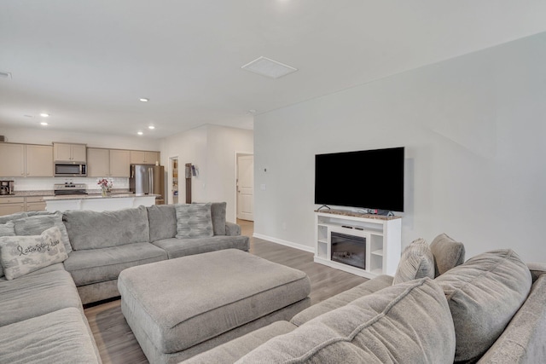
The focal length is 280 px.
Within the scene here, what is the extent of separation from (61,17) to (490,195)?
4386 mm

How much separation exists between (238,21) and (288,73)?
1252 millimetres

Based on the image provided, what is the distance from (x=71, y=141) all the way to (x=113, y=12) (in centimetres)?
711

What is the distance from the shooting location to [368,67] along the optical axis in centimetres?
339

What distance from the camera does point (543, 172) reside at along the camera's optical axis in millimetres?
2594

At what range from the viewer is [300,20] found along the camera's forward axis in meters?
2.38

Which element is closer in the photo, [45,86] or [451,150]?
[451,150]

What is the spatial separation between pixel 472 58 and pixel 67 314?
13.9ft

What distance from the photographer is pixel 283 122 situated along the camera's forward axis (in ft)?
17.2

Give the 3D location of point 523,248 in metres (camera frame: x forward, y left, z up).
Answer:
(2.69, -2.45, -0.65)

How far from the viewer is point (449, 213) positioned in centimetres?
316

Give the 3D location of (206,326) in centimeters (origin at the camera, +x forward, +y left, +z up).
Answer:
(173, 42, -90)

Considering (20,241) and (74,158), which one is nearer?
(20,241)

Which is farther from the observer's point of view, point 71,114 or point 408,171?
point 71,114

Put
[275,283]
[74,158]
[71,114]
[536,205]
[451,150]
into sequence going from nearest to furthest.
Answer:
[275,283] < [536,205] < [451,150] < [71,114] < [74,158]

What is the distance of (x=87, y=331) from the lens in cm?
155

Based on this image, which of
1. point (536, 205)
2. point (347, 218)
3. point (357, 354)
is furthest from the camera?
point (347, 218)

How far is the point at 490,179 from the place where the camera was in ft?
9.43

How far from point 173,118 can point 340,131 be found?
3.86 meters

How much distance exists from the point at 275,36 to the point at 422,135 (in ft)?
6.99

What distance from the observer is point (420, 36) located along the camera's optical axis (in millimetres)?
2654

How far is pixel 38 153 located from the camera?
283 inches

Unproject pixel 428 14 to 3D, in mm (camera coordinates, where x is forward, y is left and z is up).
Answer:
(2314, -1309, 1406)
